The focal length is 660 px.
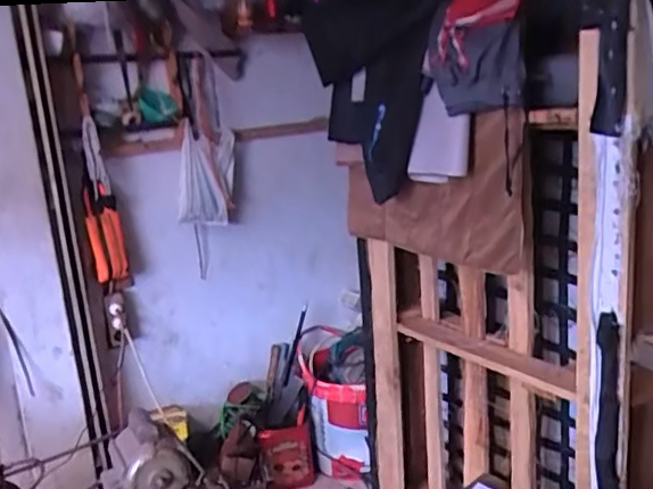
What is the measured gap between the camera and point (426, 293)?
1861mm

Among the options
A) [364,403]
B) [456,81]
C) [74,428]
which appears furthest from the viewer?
[364,403]

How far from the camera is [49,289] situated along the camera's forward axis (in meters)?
1.70

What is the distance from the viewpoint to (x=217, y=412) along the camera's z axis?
205.1 centimetres

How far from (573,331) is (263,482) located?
1031 millimetres

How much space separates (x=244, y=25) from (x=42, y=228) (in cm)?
72.8

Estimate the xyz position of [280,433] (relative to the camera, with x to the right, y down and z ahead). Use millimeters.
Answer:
(-142, 584, 2032)

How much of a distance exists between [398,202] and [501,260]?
0.946 ft

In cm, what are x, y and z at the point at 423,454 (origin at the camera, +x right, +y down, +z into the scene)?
(28.1, 60.6, 190.2)

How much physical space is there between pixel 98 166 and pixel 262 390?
0.86 metres

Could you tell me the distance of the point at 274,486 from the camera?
203.5cm

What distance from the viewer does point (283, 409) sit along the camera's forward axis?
205.9 cm

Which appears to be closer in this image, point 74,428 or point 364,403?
point 74,428

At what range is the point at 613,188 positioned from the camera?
46.67 inches

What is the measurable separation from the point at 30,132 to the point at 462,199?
41.62 inches

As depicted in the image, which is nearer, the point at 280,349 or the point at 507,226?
the point at 507,226

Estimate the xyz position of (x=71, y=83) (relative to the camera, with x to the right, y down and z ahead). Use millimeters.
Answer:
(-640, -403, 1649)

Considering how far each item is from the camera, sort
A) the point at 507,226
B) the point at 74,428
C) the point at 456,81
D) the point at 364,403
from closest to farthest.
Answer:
the point at 456,81 → the point at 507,226 → the point at 74,428 → the point at 364,403

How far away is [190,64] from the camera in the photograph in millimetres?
1734

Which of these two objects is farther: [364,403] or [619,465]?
[364,403]

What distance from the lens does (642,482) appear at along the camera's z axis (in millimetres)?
1640

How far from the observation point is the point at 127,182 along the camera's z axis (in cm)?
184.3

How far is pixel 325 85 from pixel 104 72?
591 mm
